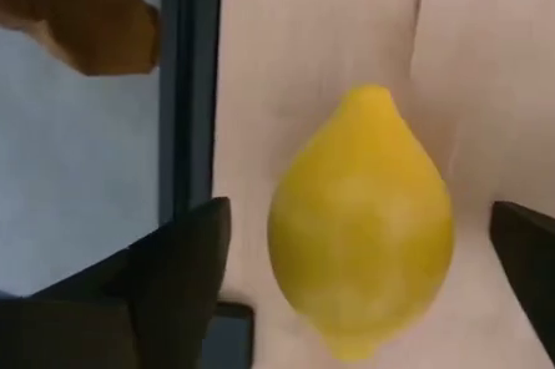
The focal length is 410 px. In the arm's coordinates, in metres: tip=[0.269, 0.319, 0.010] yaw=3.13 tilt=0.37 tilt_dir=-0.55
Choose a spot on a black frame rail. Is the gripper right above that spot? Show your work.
Black frame rail: pixel (191, 59)
Where the gripper would land: (358, 217)
Error right in the picture ~ -0.050 m
Error up in the picture ~ 0.042 m
Picture right, in the arm's axes = (cos(yaw), sin(yaw)) = (cos(3.13), sin(3.13)) = (-1.000, 0.012)
Picture up, in the arm's axes = (-sin(yaw), cos(yaw)) = (-0.012, -1.000)
Move = error right * picture right + error up * picture up = -0.050 * (-1.000, 0.012) + 0.042 * (-0.012, -1.000) = (0.049, -0.043) m
Target = tip + move = (0.269, 0.319) + (0.049, -0.043) = (0.318, 0.276) m
Length of the move = sqrt(0.049**2 + (-0.043)**2) = 0.065 m
Lined up (within 0.02 m)? 0.065 >= 0.02, so no
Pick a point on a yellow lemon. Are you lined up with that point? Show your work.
Yellow lemon: pixel (359, 187)
Where the gripper would land: (358, 217)
Error right in the picture ~ 0.005 m
Error up in the picture ~ 0.015 m
Picture right, in the arm's axes = (cos(yaw), sin(yaw)) = (cos(3.13), sin(3.13)) = (-1.000, 0.012)
Picture up, in the arm's axes = (-sin(yaw), cos(yaw)) = (-0.012, -1.000)
Move = error right * picture right + error up * picture up = 0.005 * (-1.000, 0.012) + 0.015 * (-0.012, -1.000) = (-0.005, -0.015) m
Target = tip + move = (0.269, 0.319) + (-0.005, -0.015) = (0.264, 0.304) m
Length of the move = sqrt((-0.005)**2 + (-0.015)**2) = 0.016 m
Lined up (within 0.02 m)? 0.016 < 0.02, so yes
